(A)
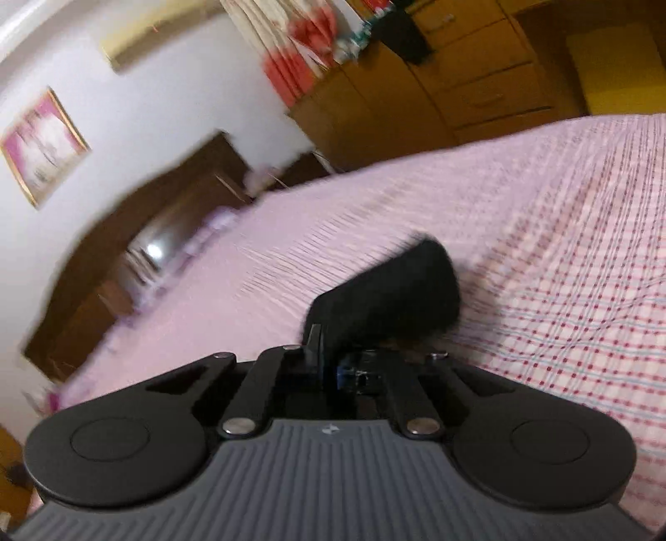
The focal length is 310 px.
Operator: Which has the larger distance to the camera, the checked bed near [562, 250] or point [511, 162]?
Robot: Point [511, 162], by depth.
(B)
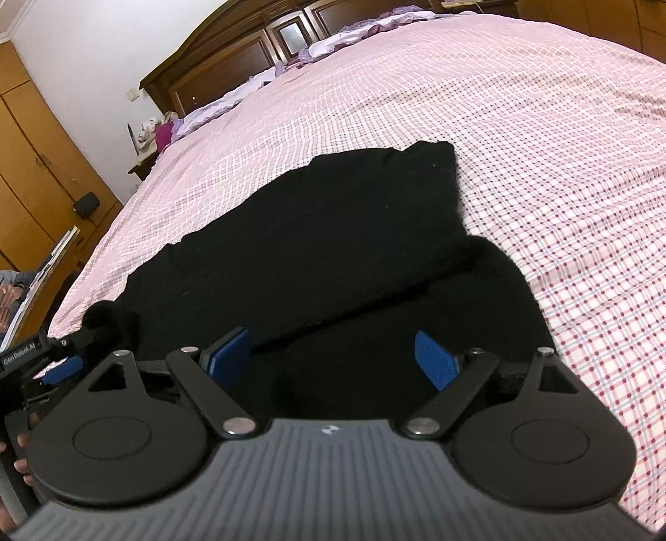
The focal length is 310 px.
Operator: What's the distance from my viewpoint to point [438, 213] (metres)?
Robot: Approximately 0.201 m.
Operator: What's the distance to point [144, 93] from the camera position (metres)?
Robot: I'd estimate 1.763 m.
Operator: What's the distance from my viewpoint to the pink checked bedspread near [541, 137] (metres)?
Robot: Approximately 0.216 m.
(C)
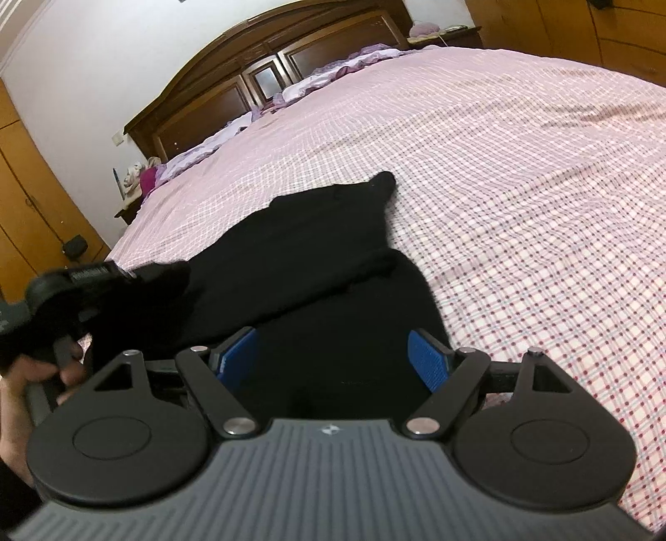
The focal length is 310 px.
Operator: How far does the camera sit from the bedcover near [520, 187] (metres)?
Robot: I'd estimate 0.230 m.
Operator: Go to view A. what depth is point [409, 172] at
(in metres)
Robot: The camera is 0.345 m from point [409, 172].
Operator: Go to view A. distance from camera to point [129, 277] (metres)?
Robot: It's about 1.631 m away.
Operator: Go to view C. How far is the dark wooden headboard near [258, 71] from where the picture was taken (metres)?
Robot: That's 1.732 m.
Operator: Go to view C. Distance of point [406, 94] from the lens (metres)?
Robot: Maybe 0.618 m.
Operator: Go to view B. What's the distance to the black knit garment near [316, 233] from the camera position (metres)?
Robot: Roughly 0.251 m.
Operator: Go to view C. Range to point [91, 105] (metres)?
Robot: Maybe 1.675 m.
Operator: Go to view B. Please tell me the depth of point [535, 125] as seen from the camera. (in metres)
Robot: Somewhere near 0.231 m.
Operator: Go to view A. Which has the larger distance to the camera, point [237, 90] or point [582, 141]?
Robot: Probably point [237, 90].
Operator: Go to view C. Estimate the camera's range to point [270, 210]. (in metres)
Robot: 0.387 m, roughly.
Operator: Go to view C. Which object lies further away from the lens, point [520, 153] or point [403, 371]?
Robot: I'd go with point [520, 153].
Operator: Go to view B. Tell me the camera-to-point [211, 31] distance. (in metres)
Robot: 1.509 m or so.
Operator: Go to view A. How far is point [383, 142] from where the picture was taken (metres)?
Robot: The camera is 1.582 m from point [383, 142].
